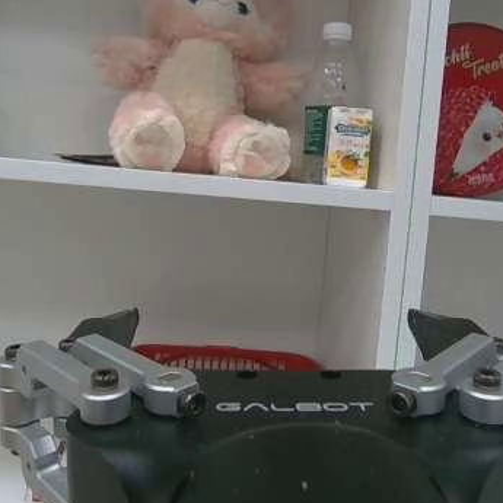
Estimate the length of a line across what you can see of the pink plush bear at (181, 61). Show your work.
Actual span ≈ 21.9 cm
Edge pixels: (96, 54), (294, 71)
Span in the image = √((294 - 96)² + (71 - 54)²) = 199 px
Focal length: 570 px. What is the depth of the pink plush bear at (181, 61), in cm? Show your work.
Depth = focal length × actual span / span in the image = 570 × 21.9 / 199 = 62.7 cm
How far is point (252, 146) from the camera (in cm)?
55.3
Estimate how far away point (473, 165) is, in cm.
70.2
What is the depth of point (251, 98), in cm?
65.7
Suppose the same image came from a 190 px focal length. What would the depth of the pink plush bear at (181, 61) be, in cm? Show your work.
Depth = focal length × actual span / span in the image = 190 × 21.9 / 199 = 20.9 cm
